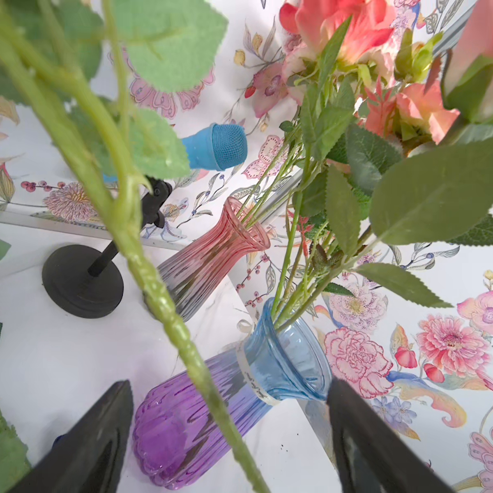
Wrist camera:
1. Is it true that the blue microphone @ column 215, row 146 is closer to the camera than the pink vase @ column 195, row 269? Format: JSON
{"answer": "yes"}
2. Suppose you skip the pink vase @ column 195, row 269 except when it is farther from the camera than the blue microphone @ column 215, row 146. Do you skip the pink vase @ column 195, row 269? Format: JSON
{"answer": "no"}
